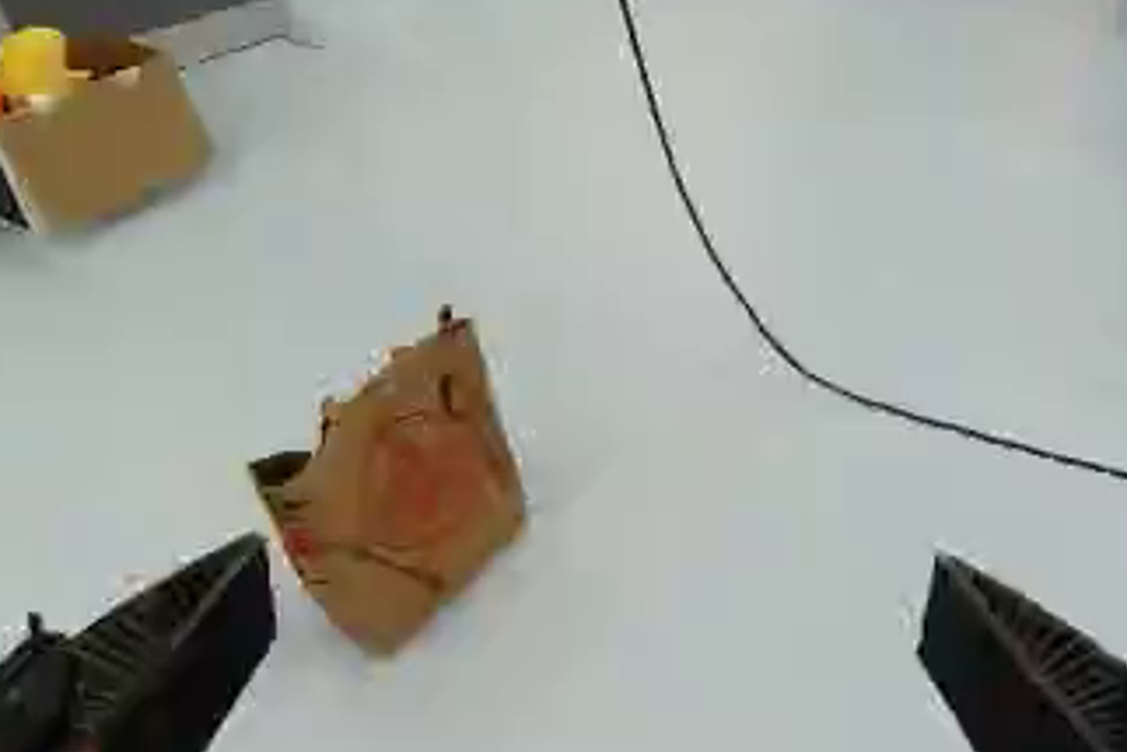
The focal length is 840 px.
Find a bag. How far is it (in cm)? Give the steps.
Pixel: (400, 491)
Edge pixels: (298, 577), (498, 419)
Span in the image = √((498 − 298)² + (577 − 419)²) = 255 px
True span ≈ 35.2 cm
Depth = focal length × true span ÷ span in the image = 840 × 35.2 ÷ 255 = 116.0 cm
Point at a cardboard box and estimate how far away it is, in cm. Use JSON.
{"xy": [71, 145], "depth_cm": 193.5}
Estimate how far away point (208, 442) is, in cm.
149.0
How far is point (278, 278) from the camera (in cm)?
189.3
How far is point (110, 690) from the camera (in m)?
0.13
